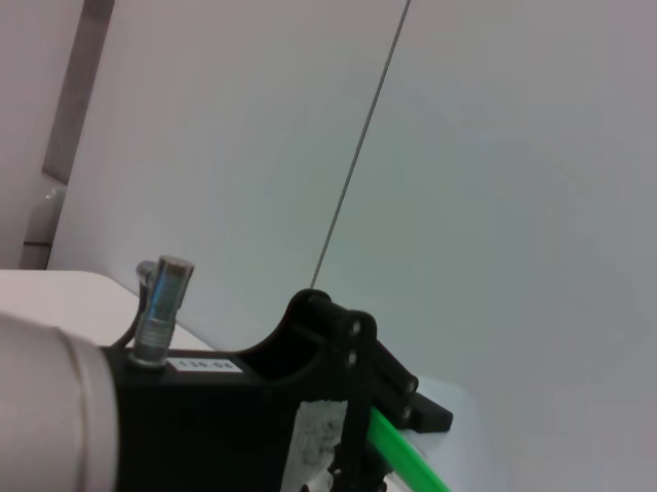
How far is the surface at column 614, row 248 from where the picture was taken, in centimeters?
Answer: 42.5 centimetres
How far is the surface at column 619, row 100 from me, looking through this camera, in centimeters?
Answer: 42.2 centimetres
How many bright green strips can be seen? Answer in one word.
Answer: One
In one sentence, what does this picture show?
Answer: It shows a close view of a black robotic gripper with a bright green strip at its jaws, in front of a plain pale grey panelled surface.
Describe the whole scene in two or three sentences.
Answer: A black mechanical gripper with metal bolts and a small printed label reaches in from the lower left, next to a rounded pale grey part. A bright green strip sticks out from the gripper toward the bottom of the view. Behind it is a plain, pale grey panelled surface with a thin dark seam running at a slant, and part of a white surface shows at the left.
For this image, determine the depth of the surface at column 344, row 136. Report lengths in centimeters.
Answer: 55.7 centimetres
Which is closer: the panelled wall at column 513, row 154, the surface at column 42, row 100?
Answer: the panelled wall at column 513, row 154
